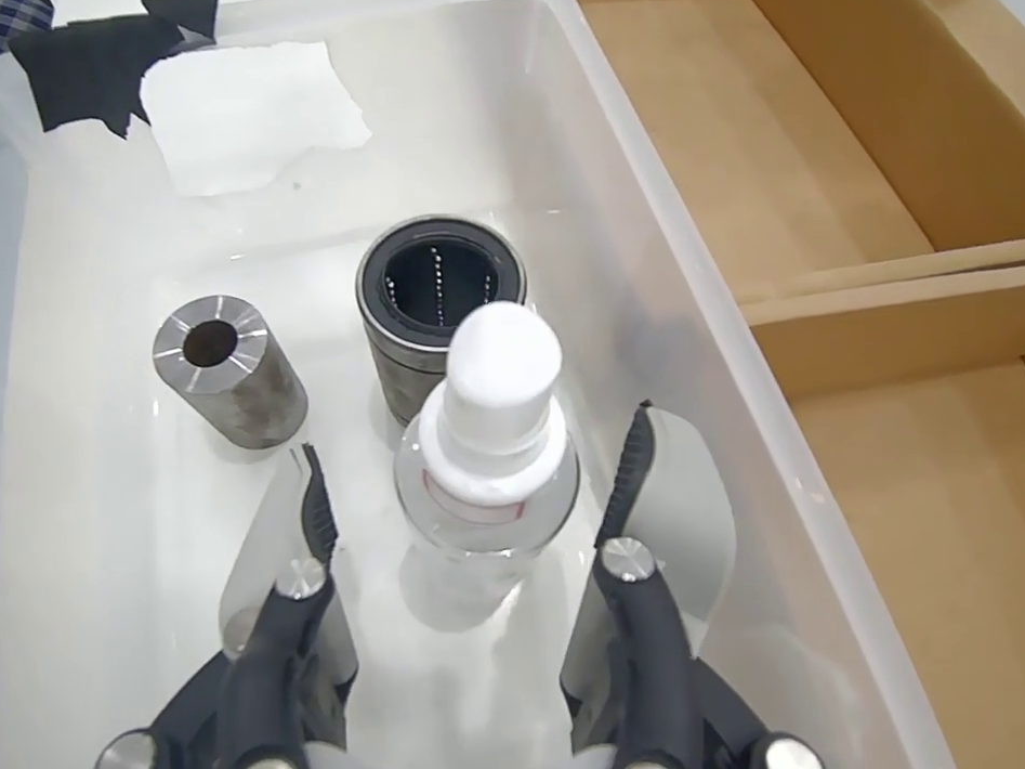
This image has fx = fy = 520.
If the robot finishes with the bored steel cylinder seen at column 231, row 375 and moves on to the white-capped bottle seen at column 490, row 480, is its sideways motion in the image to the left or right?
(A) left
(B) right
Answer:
B
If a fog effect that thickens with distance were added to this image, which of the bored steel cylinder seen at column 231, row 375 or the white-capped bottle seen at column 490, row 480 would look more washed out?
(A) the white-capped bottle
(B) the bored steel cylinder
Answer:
B
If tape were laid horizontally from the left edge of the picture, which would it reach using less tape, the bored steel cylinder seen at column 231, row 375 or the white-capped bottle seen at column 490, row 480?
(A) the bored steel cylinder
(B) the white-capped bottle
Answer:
A
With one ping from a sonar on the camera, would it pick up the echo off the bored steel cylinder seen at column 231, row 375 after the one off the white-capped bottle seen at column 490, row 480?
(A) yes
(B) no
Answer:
A
